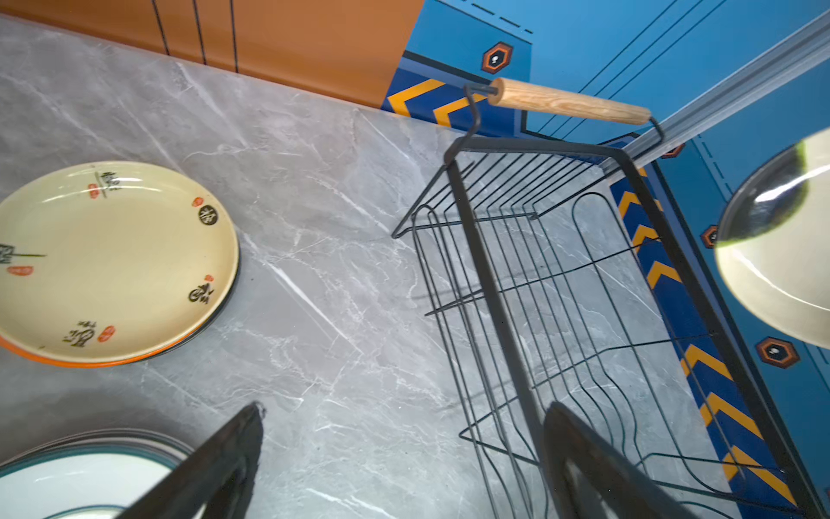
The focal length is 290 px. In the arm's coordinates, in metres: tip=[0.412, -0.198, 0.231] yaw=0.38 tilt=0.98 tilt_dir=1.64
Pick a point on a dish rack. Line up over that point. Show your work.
Dish rack: at (549, 314)
Going straight down, the gripper lands at: (304, 409)
Gap right in the picture ≈ 0.340 m
Gap up in the picture ≈ 0.116 m
Picture right, in the arm's axes = (cos(yaw), sin(yaw)) = (cos(0.38), sin(0.38)) = (0.929, 0.371)
Picture up, in the arm's axes = (-sin(yaw), cos(yaw)) = (-0.371, 0.929)
Move = gap right × picture right + gap up × picture up = 0.340 × (0.929, 0.371) + 0.116 × (-0.371, 0.929) = (0.273, 0.234) m
Target = tip + move = (0.412, -0.198) + (0.273, 0.234) = (0.685, 0.036) m
Length of the move = √(0.273² + 0.234²) = 0.360 m
Lined up to begin with (within 0.02 m)? 0.360 ≥ 0.02, so no
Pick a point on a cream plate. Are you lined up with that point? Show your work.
Cream plate: at (119, 245)
Going straight down, the gripper lands at: (304, 409)
Gap right in the picture ≈ -0.167 m
Gap up in the picture ≈ 0.117 m
Picture right, in the arm's axes = (cos(yaw), sin(yaw)) = (cos(0.38), sin(0.38)) = (0.929, 0.371)
Picture up, in the arm's axes = (-sin(yaw), cos(yaw)) = (-0.371, 0.929)
Move = gap right × picture right + gap up × picture up = -0.167 × (0.929, 0.371) + 0.117 × (-0.371, 0.929) = (-0.199, 0.047) m
Target = tip + move = (0.412, -0.198) + (-0.199, 0.047) = (0.213, -0.151) m
Length of the move = √((-0.199)² + 0.047²) = 0.204 m
Lined up (within 0.02 m)? 0.204 ≥ 0.02, so no
